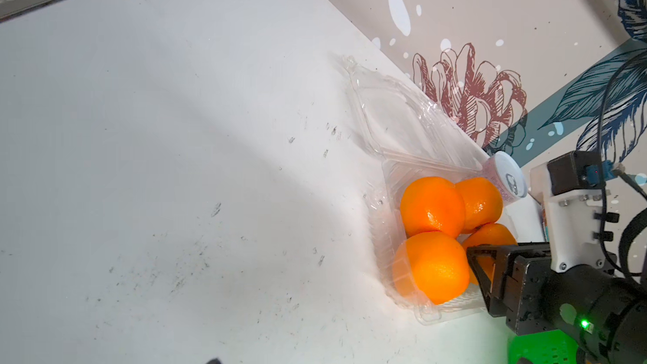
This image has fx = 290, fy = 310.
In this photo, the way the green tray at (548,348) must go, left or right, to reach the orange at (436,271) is left.
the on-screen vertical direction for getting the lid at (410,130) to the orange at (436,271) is down
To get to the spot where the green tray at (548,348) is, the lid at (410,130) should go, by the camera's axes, 0.133 metres right, 0.254 metres down and 0.126 metres back.
